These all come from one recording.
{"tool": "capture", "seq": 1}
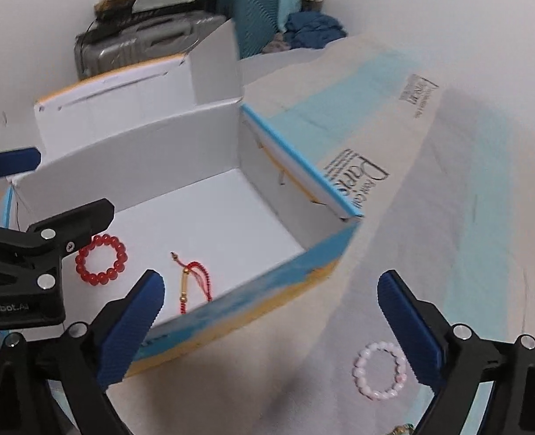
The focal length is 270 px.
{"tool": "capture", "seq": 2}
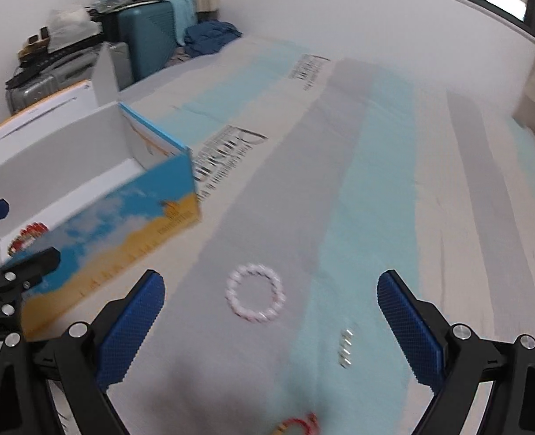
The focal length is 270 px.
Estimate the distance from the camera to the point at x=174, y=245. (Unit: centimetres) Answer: 34.3 centimeters
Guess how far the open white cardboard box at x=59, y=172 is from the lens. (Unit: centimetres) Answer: 36.2 centimeters
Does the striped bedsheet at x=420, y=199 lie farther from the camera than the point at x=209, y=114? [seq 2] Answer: No
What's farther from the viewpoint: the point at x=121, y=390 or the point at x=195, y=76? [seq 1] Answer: The point at x=195, y=76
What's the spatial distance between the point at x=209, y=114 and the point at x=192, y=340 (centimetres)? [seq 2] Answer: 51.8 centimeters
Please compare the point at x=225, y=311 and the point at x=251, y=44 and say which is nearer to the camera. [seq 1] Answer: The point at x=225, y=311
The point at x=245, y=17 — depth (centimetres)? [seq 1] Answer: 70.3 centimeters
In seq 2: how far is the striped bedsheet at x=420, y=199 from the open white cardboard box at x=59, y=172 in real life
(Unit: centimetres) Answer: 65.4 centimeters
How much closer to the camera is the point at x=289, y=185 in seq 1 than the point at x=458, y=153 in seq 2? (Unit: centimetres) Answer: 27.1 centimeters
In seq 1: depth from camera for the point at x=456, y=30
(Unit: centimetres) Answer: 62.1 centimeters
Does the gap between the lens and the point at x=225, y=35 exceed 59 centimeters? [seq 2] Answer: Yes
